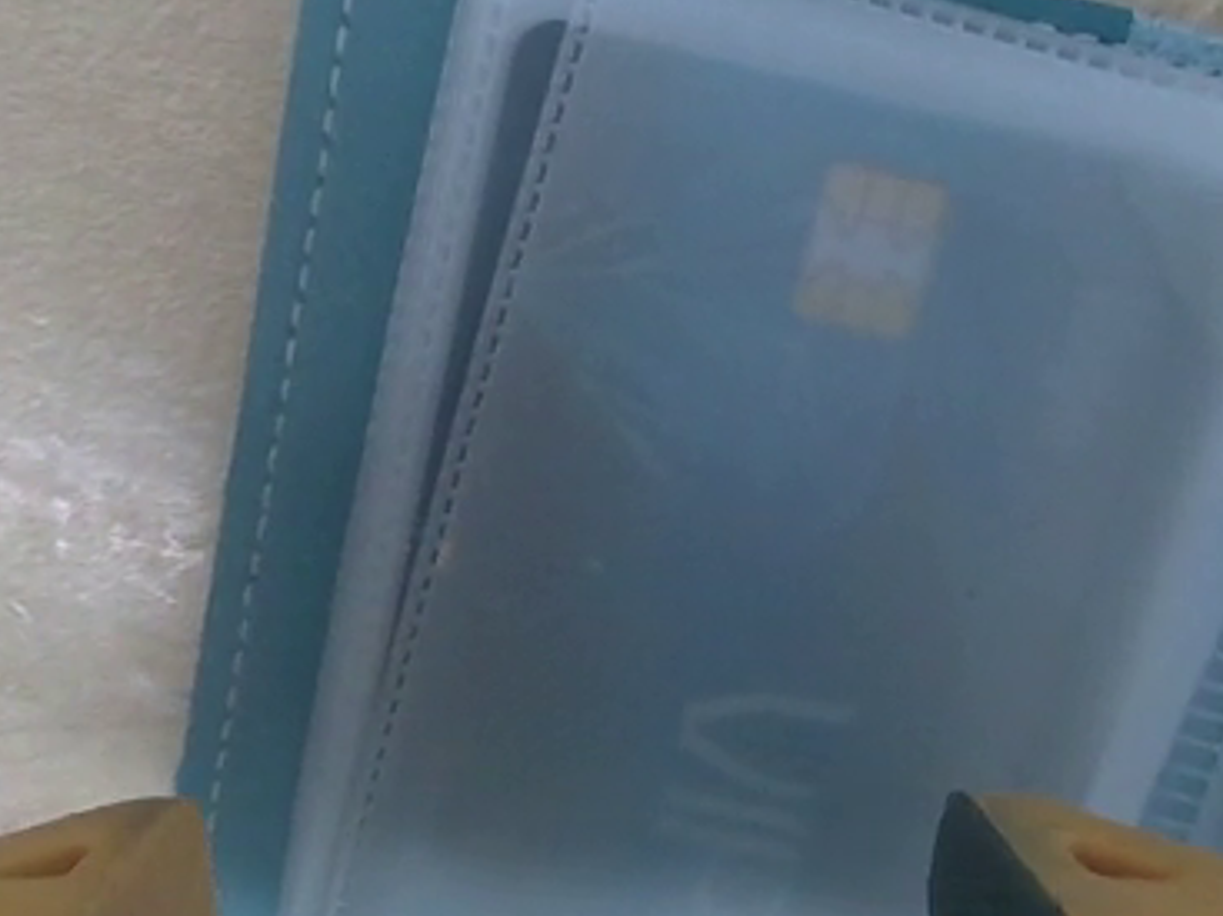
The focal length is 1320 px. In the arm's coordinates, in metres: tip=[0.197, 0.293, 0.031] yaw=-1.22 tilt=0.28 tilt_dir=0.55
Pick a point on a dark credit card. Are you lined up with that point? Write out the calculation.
Dark credit card: at (844, 561)
Where the gripper would land: (586, 786)
Gap right in the picture ≈ 0.019 m
Gap up in the picture ≈ 0.020 m
Picture right, in the arm's axes = (cos(yaw), sin(yaw)) = (cos(-1.22), sin(-1.22)) = (0.344, -0.939)
Picture up, in the arm's axes = (-sin(yaw), cos(yaw)) = (0.939, 0.344)
Move = gap right × picture right + gap up × picture up = 0.019 × (0.344, -0.939) + 0.020 × (0.939, 0.344) = (0.025, -0.011) m
Goal = tip + move = (0.197, 0.293) + (0.025, -0.011) = (0.222, 0.282) m
Length of the move = √(0.025² + (-0.011)²) = 0.027 m
Lined up (within 0.02 m)? 0.027 ≥ 0.02, so no
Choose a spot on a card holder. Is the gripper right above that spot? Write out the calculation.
Card holder: at (284, 431)
Where the gripper would land: (586, 786)
Gap right in the picture ≈ -0.024 m
Gap up in the picture ≈ 0.028 m
Picture right, in the arm's axes = (cos(yaw), sin(yaw)) = (cos(-1.22), sin(-1.22)) = (0.344, -0.939)
Picture up, in the arm's axes = (-sin(yaw), cos(yaw)) = (0.939, 0.344)
Move = gap right × picture right + gap up × picture up = -0.024 × (0.344, -0.939) + 0.028 × (0.939, 0.344) = (0.018, 0.032) m
Goal = tip + move = (0.197, 0.293) + (0.018, 0.032) = (0.215, 0.325) m
Length of the move = √(0.018² + 0.032²) = 0.037 m
Lined up (within 0.02 m)? 0.037 ≥ 0.02, so no
